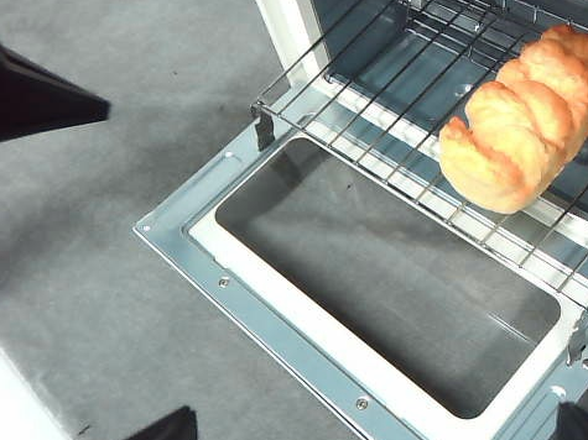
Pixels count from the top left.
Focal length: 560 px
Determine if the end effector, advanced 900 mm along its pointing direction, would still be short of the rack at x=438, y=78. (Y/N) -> N
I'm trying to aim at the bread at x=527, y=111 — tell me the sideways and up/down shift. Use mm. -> right: 70 mm and up: 55 mm
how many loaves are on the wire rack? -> There is one loaf on the rack.
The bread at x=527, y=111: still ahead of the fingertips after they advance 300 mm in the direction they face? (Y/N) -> N
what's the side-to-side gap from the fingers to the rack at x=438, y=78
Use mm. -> right: 48 mm
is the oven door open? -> Yes, it's open.
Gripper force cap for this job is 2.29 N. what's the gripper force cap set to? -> 2.29 N
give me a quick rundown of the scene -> A small toaster oven sits on a grey surface with its windowed door folded down. Its wire rack is pulled out over the door, with a golden braided loaf on it at the right. Dark gripper parts show at the left and bottom edges.
